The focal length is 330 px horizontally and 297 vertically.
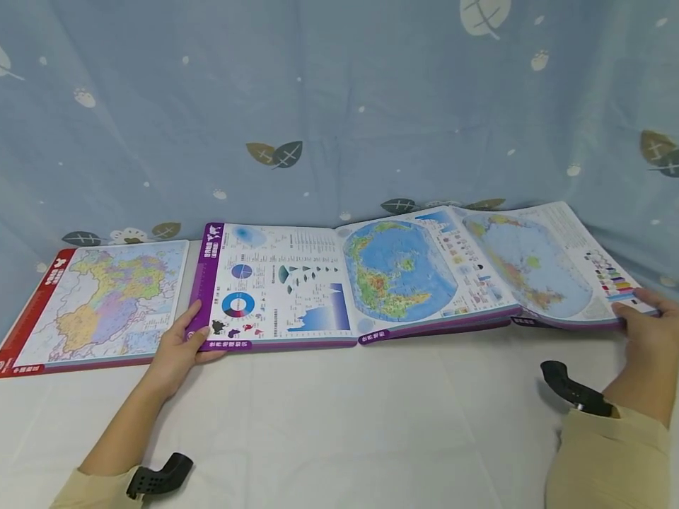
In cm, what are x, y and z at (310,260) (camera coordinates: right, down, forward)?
(-5.4, 1.2, 59.6)

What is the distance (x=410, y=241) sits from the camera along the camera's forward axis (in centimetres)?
60.6

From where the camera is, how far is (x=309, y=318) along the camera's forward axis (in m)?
0.51

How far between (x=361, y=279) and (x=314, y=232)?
0.16 metres

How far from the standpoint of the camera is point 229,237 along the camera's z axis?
60.1 cm

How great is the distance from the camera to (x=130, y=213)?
563 millimetres

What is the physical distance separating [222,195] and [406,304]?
0.37 metres

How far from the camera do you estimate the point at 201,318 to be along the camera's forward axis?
470mm

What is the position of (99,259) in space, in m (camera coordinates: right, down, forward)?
(-0.461, 0.010, 0.580)

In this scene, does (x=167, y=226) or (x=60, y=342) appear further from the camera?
(x=167, y=226)

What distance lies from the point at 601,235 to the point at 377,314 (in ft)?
1.36

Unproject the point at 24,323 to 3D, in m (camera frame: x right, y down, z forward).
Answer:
(-0.511, 0.124, 0.475)

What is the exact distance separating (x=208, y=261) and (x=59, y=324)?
0.26 m

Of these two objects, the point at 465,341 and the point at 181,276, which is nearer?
the point at 465,341

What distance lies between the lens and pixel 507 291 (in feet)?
1.61

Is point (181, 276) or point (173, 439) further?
point (181, 276)

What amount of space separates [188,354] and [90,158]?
1.203ft

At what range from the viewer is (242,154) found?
507 mm

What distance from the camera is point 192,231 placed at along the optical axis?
2.050ft

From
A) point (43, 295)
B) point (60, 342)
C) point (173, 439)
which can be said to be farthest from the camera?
point (43, 295)

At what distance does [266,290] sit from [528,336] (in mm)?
401

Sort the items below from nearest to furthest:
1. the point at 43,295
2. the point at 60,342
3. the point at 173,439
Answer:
the point at 173,439, the point at 60,342, the point at 43,295

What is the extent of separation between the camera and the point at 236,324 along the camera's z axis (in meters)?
0.48
